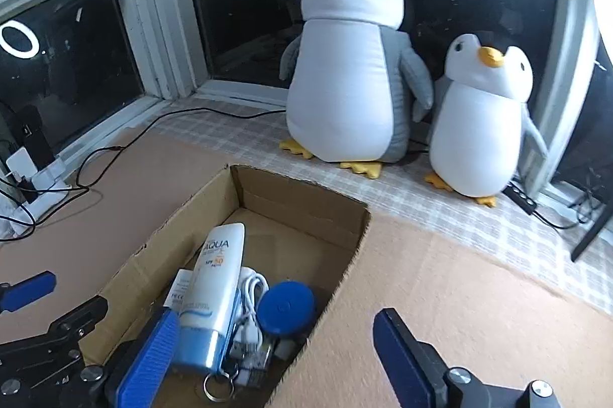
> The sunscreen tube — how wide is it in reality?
Approx. 0.044 metres
